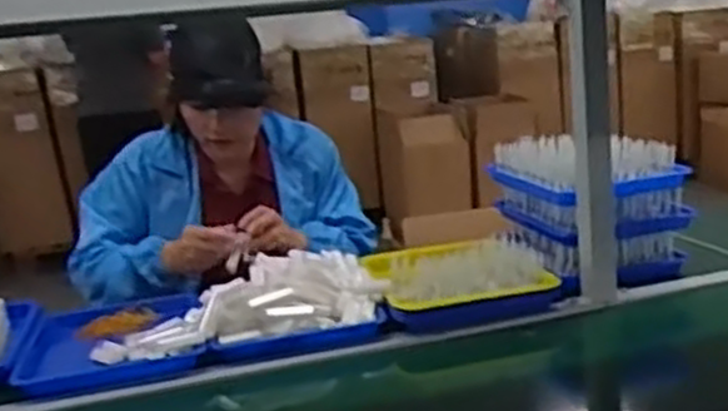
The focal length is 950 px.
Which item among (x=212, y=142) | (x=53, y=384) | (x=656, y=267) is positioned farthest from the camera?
(x=212, y=142)

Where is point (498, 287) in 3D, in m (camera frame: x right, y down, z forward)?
(0.189, 0.116, 1.309)

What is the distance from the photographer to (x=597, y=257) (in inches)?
51.78

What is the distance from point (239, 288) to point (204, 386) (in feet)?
0.45

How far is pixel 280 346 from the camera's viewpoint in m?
1.27

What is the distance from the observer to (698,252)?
1434mm

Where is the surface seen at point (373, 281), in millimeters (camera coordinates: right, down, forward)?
(15, 109, 1349)

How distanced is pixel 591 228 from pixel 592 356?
19.0 centimetres

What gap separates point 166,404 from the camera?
1254 mm

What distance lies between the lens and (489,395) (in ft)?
4.51

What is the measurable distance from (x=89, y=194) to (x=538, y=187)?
0.73 metres

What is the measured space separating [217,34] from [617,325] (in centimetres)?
81.8

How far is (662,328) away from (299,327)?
1.754 feet

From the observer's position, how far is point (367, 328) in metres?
1.27

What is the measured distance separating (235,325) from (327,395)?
0.17 m

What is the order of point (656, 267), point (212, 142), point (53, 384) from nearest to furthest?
point (53, 384) → point (656, 267) → point (212, 142)

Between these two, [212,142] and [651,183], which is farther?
[212,142]

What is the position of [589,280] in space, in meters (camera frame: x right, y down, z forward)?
(0.321, 0.106, 1.315)

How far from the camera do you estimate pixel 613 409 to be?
1341 millimetres

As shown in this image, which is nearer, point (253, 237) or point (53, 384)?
point (53, 384)

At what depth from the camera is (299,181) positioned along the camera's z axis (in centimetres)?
169.3

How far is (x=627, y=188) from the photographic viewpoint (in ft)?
4.60

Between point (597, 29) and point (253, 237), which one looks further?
point (253, 237)
